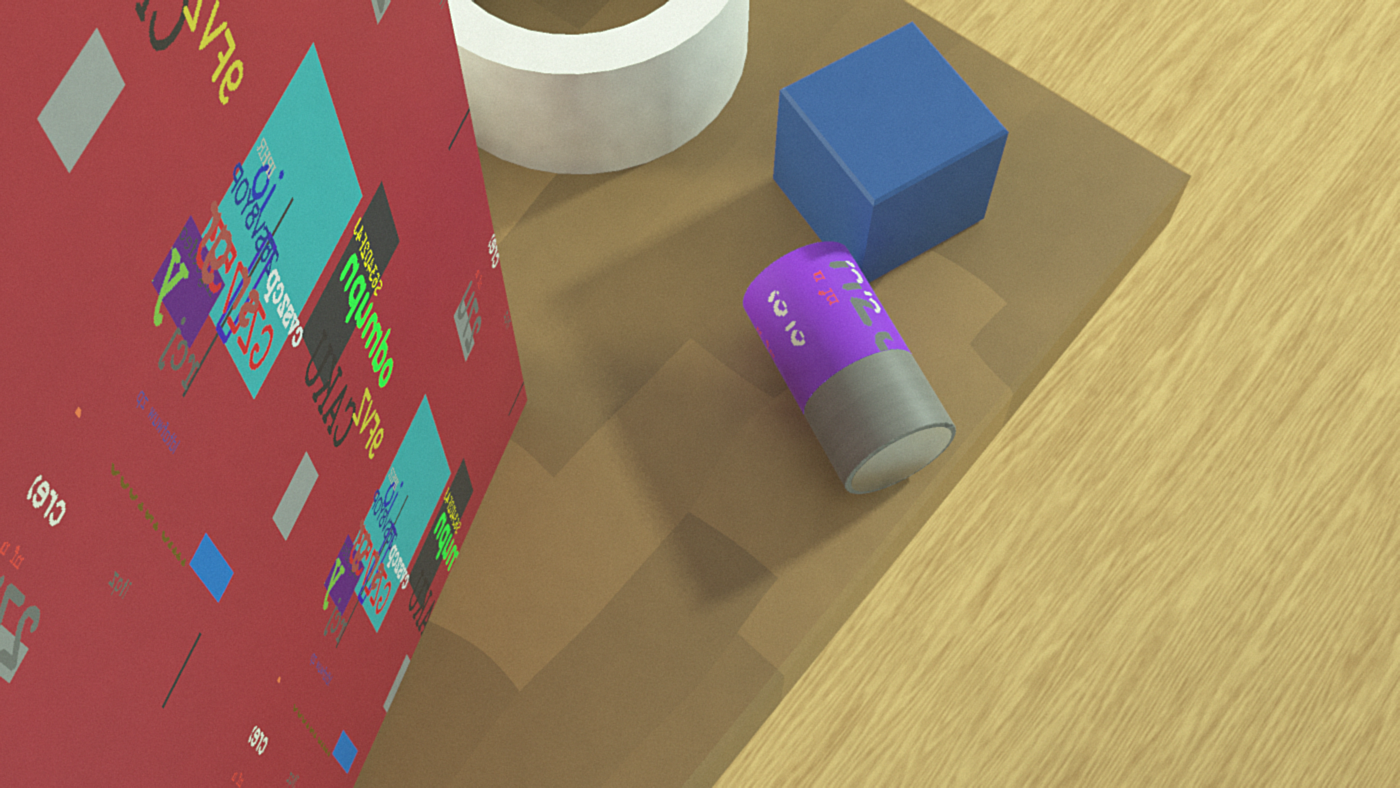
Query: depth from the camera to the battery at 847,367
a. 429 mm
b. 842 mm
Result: a
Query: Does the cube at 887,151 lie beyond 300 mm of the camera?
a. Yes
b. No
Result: a
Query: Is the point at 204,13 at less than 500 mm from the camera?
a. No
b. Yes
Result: b
